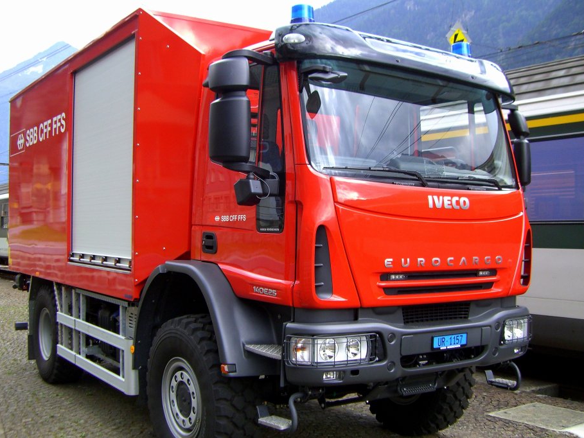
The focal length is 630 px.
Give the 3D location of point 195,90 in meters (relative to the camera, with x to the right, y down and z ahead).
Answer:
(-0.69, -0.92, 4.51)

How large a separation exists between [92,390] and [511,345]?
14.7 feet

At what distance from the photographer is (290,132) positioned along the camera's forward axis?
142 inches

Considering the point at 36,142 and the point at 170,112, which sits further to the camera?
the point at 36,142

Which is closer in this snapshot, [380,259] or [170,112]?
[380,259]

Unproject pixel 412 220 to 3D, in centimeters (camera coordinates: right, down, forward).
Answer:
(71, 1, 370)

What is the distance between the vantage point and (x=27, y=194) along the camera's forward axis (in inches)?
288

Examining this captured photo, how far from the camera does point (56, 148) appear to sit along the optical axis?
637 centimetres

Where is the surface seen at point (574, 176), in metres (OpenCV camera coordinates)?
(2.90, -0.43, 6.43)

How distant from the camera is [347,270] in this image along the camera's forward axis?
3460mm

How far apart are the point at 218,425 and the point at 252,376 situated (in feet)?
1.18

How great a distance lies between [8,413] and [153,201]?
271 cm

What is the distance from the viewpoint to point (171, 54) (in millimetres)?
4598

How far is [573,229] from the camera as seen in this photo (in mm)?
6315

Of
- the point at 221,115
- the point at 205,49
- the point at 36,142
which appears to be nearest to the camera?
the point at 221,115

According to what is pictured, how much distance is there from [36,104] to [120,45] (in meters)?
2.43

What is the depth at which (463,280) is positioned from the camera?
3925 mm

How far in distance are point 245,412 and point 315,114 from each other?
6.02 feet

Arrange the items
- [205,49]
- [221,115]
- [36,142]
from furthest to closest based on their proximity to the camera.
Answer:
[36,142], [205,49], [221,115]

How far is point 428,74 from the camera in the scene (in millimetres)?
4070

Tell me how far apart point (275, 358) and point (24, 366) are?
547 centimetres

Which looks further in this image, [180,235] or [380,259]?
[180,235]

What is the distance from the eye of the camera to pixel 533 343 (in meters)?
6.59
